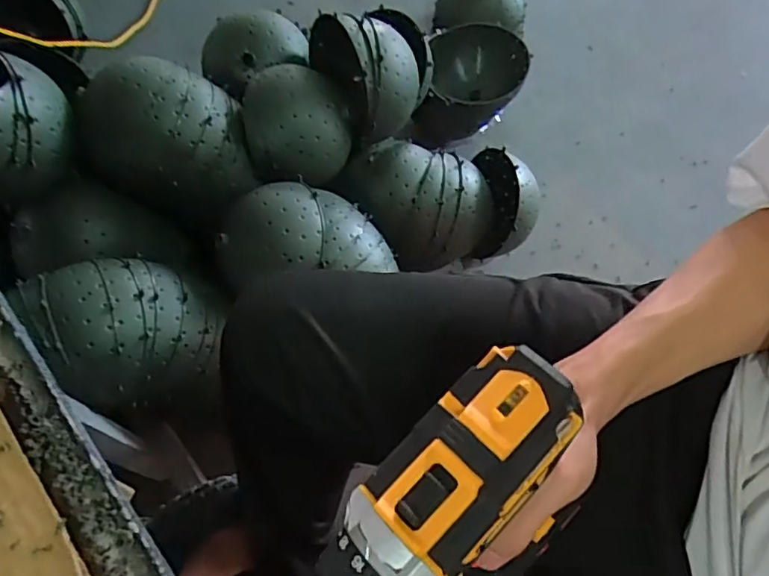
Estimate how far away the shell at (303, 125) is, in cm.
95.4
